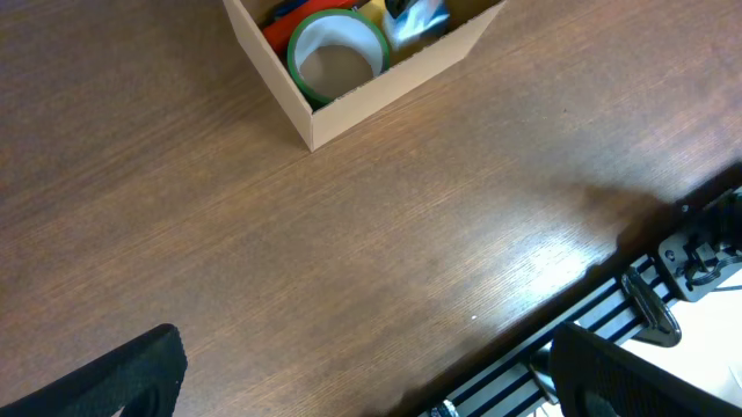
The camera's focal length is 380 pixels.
[request] How far does the green tape roll at (336, 28) sit from the gripper fingertips?
[reply] approx 32 cm
